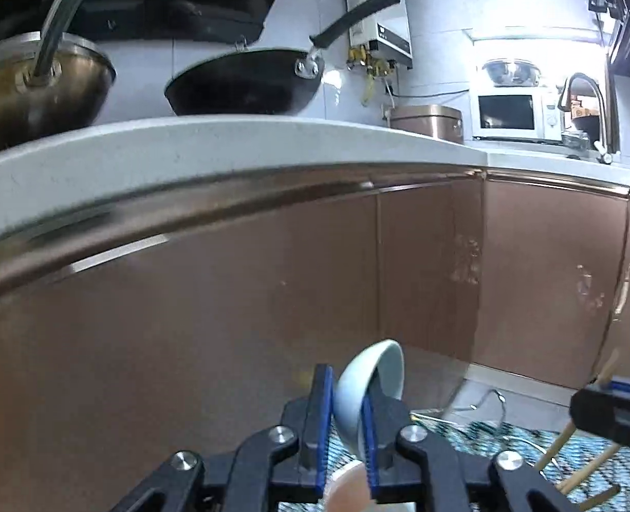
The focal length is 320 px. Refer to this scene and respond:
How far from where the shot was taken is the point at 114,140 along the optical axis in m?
0.162

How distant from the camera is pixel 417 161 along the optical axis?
456 millimetres

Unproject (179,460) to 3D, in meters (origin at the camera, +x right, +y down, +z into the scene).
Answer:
(-0.035, 0.048, 0.060)

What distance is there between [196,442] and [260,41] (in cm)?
107.1

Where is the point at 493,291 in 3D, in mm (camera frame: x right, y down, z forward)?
(548, 99, 861)

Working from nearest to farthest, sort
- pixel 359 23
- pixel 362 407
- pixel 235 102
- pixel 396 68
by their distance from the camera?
pixel 362 407 → pixel 235 102 → pixel 359 23 → pixel 396 68

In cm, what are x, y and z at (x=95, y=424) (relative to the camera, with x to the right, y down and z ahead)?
(-16.5, 11.4, 16.4)

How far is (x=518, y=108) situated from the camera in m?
1.047

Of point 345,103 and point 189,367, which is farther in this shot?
point 345,103

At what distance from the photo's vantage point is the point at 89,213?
161 millimetres

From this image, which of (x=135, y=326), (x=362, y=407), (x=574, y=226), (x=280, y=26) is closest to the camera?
(x=362, y=407)

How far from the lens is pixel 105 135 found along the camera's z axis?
6.17 inches

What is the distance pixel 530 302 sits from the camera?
2.559ft

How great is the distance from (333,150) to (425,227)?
0.896ft

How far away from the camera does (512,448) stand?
9.77 inches

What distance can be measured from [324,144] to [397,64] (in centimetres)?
133.7

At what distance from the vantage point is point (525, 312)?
31.37 inches

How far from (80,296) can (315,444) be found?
179mm

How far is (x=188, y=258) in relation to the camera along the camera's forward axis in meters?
0.221

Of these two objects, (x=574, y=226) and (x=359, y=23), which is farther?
(x=359, y=23)

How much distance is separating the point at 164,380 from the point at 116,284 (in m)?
0.084

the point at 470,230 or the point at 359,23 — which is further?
the point at 359,23

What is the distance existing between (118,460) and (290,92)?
56.8cm
